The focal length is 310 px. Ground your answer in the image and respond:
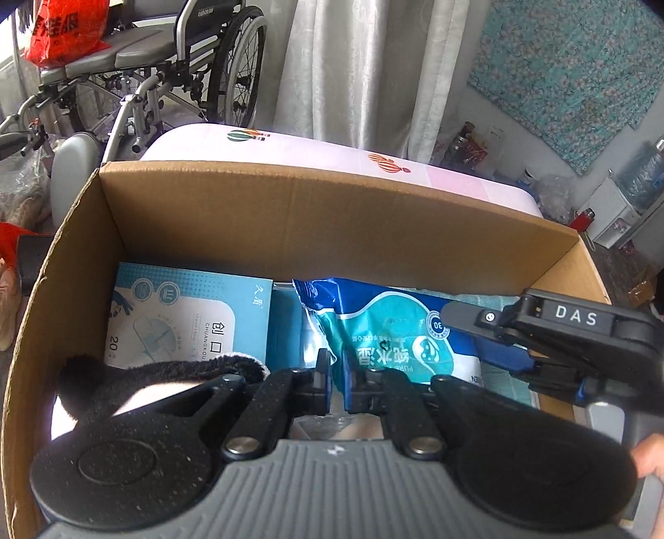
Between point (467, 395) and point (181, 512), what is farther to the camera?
point (467, 395)

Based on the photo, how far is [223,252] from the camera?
19.5 cm

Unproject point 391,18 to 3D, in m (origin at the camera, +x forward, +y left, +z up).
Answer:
(0.408, -0.107, 0.480)

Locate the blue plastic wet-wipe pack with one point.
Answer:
(386, 328)

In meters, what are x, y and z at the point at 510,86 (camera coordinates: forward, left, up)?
(0.962, -0.750, 0.817)

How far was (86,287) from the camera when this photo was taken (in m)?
0.131

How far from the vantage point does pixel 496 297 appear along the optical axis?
10.45 inches

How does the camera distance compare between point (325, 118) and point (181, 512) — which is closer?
point (181, 512)

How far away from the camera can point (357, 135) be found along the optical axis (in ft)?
1.993

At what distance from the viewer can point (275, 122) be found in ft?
2.697

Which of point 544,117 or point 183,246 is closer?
point 183,246

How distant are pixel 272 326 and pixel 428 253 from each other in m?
0.118

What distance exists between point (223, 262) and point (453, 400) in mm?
175

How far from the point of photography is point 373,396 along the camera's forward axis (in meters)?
0.092

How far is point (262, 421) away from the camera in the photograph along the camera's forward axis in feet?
0.218

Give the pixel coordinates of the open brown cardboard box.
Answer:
(316,216)

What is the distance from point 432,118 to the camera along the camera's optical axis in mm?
585

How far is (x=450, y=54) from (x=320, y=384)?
63.8cm

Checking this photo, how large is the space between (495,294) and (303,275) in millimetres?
180
